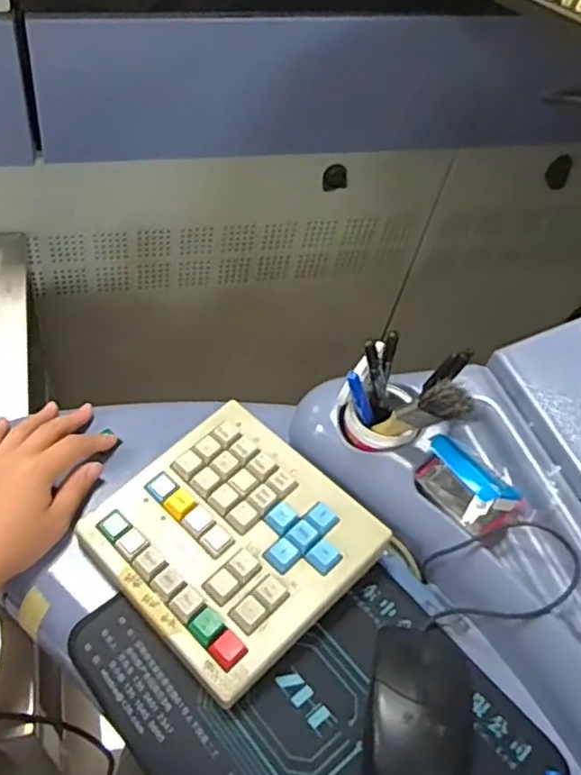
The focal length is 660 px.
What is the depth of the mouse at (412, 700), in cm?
39.5
